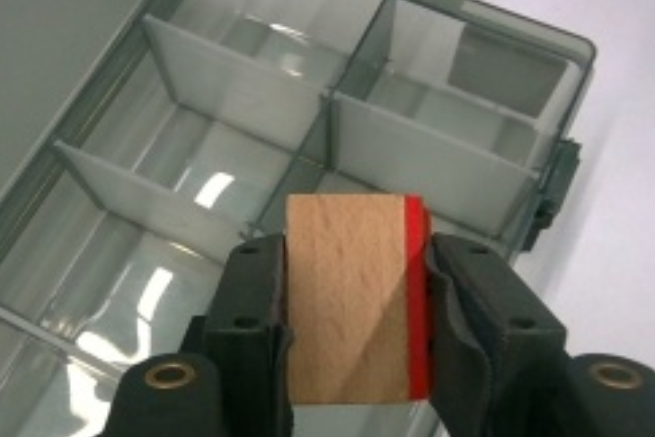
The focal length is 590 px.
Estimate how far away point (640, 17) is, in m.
0.23
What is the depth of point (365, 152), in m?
0.19
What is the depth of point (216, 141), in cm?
21.2
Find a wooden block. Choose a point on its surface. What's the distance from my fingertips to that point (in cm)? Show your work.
Where the fingertips would meet: pixel (370, 318), depth: about 11.2 cm
Wooden block: pixel (354, 233), depth: about 9.0 cm
Forward = object depth - fingertip depth = 9.0 - 11.2 = -2.2 cm
Right of the fingertips: about -0.4 cm
Down from the fingertips: about -1.3 cm
Total distance = sqrt(forward^2 + right^2 + down^2) = sqrt((-2.2)^2 + (-0.4)^2 + (-1.3)^2) = 2.6 cm
